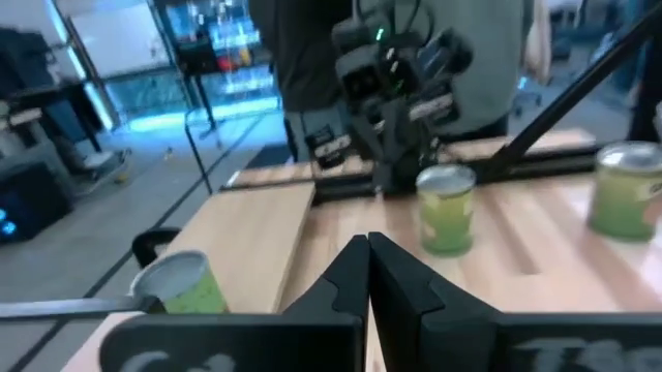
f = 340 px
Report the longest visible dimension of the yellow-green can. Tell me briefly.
Around 116 millimeters long.
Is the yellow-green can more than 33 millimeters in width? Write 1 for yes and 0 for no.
1
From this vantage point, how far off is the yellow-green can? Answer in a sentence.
It's roughly 397 millimeters from the lens.
